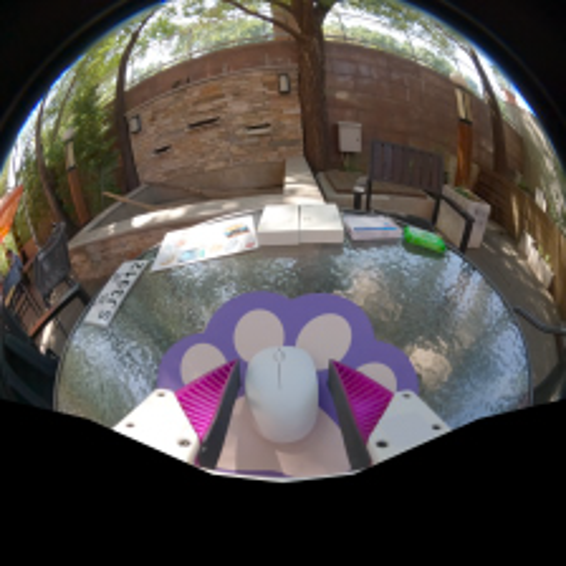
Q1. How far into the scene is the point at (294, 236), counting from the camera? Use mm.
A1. 376 millimetres.

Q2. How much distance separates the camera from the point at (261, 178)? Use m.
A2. 2.819 metres.

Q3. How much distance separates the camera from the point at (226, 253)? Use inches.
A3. 14.9 inches.

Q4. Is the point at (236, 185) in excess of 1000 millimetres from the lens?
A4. Yes.

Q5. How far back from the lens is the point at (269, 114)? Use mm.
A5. 2238 millimetres.

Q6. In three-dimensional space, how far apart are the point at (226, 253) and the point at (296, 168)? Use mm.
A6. 1993 millimetres.

